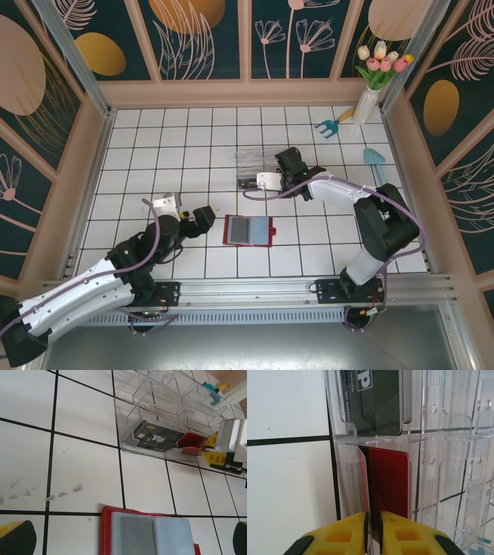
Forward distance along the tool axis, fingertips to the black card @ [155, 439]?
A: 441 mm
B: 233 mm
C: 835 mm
B
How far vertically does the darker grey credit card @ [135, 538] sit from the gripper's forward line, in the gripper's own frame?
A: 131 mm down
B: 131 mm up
A
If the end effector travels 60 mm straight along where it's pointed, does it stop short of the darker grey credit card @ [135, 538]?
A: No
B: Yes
B
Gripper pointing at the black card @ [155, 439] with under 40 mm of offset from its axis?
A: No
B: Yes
A
